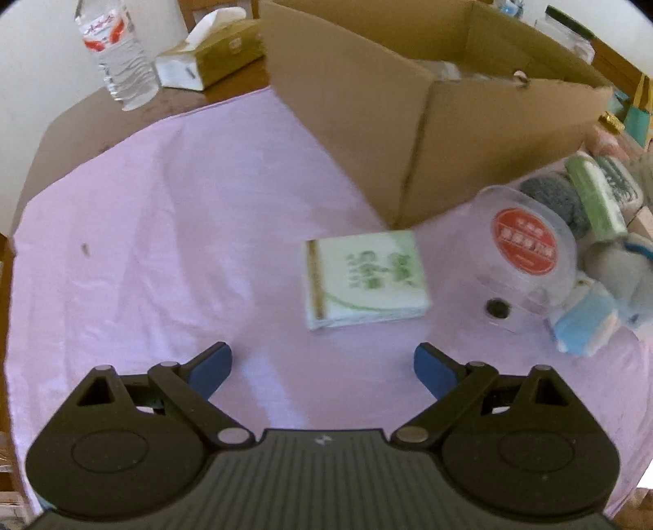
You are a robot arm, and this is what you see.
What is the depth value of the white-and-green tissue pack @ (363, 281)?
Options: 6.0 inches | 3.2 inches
6.0 inches
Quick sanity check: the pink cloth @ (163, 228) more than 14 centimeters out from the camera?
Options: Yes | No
Yes
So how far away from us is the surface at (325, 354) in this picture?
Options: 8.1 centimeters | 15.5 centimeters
15.5 centimeters
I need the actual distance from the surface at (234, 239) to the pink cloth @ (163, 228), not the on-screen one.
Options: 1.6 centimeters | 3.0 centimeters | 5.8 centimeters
5.8 centimeters
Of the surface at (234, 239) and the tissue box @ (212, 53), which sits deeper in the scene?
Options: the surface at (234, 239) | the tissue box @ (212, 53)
the tissue box @ (212, 53)
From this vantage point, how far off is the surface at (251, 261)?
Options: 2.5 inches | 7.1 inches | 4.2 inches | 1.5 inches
7.1 inches
